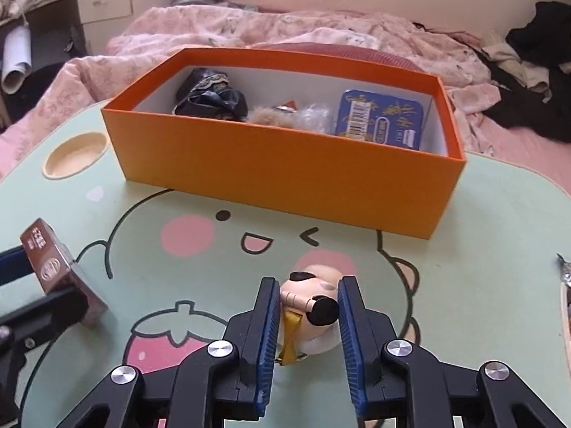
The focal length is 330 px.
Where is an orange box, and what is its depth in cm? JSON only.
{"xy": [367, 185], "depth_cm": 17.9}
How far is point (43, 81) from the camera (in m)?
1.114
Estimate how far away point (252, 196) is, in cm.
20.9
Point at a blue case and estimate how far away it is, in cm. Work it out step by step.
Position in the image: (370, 117)
Endpoints: (338, 111), (423, 126)
Size in the image = √((423 - 338)² + (126 - 111)²) = 86 px
Physical size ≈ 6.8 cm
Depth = focal length · physical size / size in the image = 330 · 6.8 / 86 = 26.1 cm
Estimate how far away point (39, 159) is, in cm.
25.1
